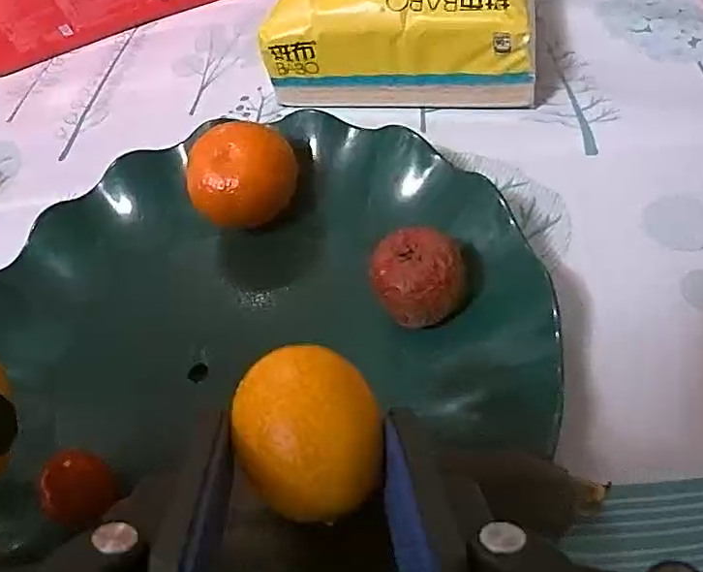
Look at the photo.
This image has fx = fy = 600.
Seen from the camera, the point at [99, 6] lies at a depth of 40 cm.
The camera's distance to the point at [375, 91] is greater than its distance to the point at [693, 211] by 7 cm.
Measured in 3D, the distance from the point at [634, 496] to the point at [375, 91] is 21 cm.
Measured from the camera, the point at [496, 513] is 12 cm away.
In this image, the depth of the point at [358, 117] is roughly 29 cm.
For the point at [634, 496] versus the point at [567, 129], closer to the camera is the point at [634, 496].
